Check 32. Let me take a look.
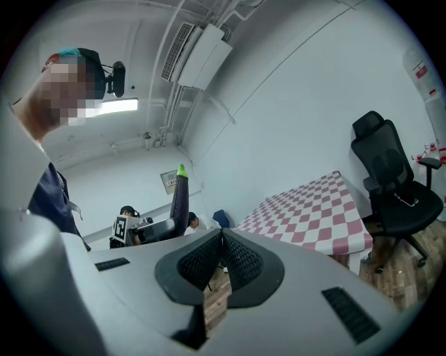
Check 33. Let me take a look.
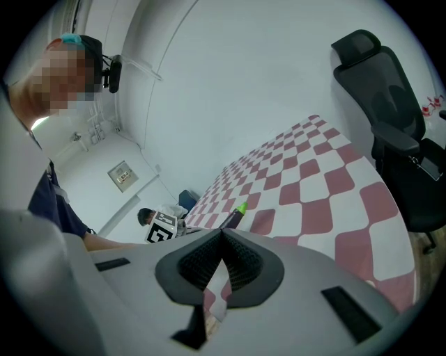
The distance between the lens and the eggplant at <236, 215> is 0.26 meters.
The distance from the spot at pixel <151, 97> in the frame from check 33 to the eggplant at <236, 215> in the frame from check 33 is 1.75 meters.
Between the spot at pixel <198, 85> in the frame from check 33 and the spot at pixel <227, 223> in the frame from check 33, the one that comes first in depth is the spot at pixel <227, 223> in the frame from check 33.
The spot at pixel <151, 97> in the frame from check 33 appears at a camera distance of 1.06 meters.
